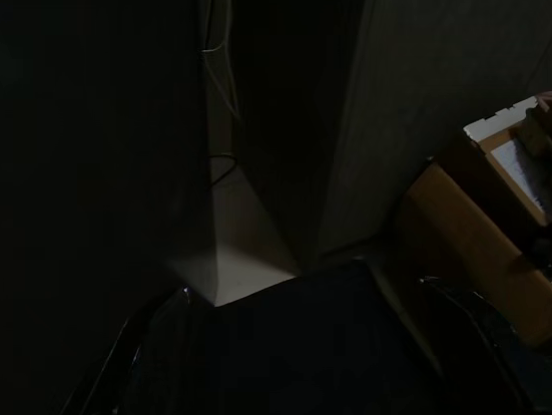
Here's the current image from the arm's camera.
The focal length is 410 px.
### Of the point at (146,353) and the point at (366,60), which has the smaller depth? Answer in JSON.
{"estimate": "point at (146,353)"}

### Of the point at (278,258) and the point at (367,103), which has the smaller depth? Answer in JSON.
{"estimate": "point at (367,103)"}

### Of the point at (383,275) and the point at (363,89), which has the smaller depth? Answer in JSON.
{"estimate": "point at (363,89)"}

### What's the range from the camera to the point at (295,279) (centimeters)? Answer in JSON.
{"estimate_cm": 97}

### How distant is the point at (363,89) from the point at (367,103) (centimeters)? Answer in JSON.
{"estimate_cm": 3}

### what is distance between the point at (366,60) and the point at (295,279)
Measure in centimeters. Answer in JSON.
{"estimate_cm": 54}

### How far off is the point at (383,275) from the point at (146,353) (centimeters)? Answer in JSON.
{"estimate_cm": 97}

